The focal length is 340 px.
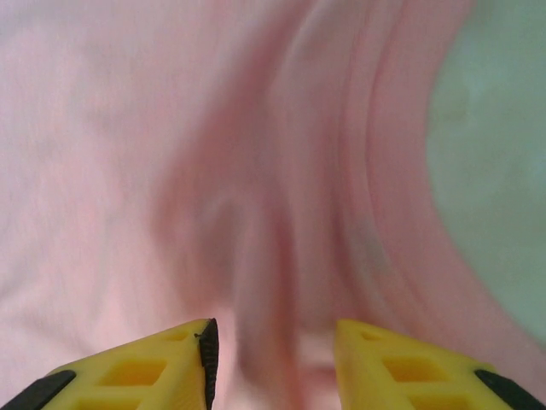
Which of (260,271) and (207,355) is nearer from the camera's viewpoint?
(207,355)

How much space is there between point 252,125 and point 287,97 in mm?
14

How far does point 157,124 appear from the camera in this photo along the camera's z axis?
11.3 centimetres

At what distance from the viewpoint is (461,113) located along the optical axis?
0.284 ft

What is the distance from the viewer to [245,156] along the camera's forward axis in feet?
0.345

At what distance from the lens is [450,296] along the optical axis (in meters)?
0.091

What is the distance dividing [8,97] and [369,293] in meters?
0.154

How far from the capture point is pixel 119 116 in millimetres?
118

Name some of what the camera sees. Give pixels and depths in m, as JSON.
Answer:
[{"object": "neckline", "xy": [375, 213], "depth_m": 0.095}]

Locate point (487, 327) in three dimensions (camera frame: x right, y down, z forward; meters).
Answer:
(0.057, 0.032, 0.089)

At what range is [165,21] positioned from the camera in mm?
109

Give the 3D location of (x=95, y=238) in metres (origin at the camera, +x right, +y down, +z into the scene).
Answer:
(-0.067, 0.011, 0.125)

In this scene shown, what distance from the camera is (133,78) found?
0.115 meters

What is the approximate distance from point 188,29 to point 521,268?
119 millimetres

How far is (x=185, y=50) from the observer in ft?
0.354

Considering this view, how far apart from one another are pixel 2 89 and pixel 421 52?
6.05 inches

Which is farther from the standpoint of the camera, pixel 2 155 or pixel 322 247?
pixel 2 155

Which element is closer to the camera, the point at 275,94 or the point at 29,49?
the point at 275,94
